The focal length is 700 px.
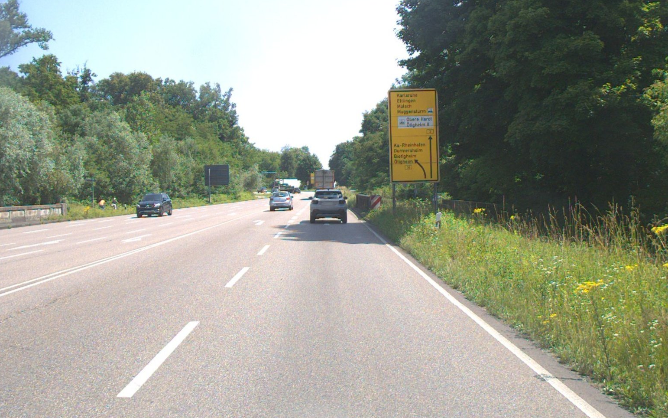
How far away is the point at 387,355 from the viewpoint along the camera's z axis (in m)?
6.76

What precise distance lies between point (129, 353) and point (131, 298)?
3491mm

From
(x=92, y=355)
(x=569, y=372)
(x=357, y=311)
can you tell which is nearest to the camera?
(x=569, y=372)

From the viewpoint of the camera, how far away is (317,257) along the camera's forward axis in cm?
1649

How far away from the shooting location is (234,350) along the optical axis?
692 centimetres

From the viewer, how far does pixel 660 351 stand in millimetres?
5590

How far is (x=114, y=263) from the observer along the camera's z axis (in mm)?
15517

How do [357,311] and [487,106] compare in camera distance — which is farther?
[487,106]

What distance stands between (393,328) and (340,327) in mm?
615

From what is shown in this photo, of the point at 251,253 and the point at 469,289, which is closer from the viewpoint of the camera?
the point at 469,289

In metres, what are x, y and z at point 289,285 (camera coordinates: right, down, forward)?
(-0.73, 1.21, 11.61)

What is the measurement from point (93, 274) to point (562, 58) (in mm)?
15362

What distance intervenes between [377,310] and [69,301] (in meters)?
4.36

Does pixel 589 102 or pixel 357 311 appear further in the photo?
pixel 589 102

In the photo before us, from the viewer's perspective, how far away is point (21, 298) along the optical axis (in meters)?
10.5

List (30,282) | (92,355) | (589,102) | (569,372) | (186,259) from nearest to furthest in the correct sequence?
1. (569,372)
2. (92,355)
3. (30,282)
4. (186,259)
5. (589,102)

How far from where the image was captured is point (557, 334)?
742 cm

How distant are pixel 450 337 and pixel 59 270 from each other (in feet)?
32.2

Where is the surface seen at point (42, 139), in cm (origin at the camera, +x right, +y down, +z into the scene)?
(-2571, -580, 6156)

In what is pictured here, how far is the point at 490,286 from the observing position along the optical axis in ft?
34.7

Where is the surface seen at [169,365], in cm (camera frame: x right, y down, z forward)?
(-146, 132, 622)

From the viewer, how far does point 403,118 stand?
2968cm

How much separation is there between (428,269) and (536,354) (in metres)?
7.37
